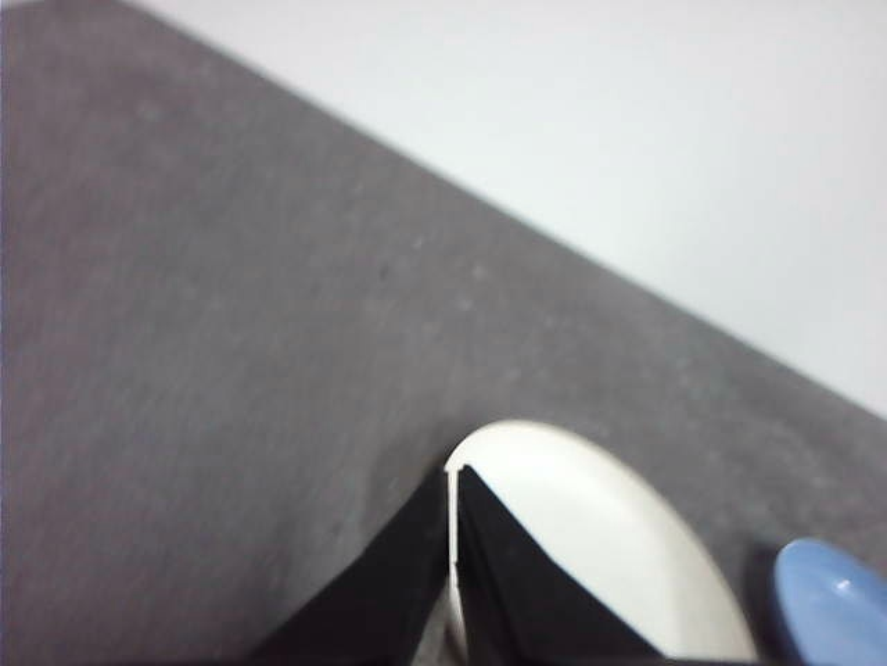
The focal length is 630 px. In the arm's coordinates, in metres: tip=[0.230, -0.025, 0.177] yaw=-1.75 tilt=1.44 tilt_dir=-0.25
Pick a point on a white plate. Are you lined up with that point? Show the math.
White plate: at (610, 555)
Where the gripper would land if it went straight down: below the picture
Offset right in the picture ≈ 0.187 m
Offset up in the picture ≈ 0.175 m
Picture right, in the arm's axes = (cos(yaw), sin(yaw)) = (cos(-1.75), sin(-1.75)) = (-0.178, -0.984)
Picture up, in the arm's axes = (-sin(yaw), cos(yaw)) = (0.984, -0.178)
Move = offset right × picture right + offset up × picture up = 0.187 × (-0.178, -0.984) + 0.175 × (0.984, -0.178) = (0.139, -0.215) m
Target = tip + move = (0.230, -0.025) + (0.139, -0.215) = (0.369, -0.240) m
Length of the move = √(0.139² + (-0.215)²) = 0.256 m
Lined up (within 0.02 m)? 0.256 ≥ 0.02, so no
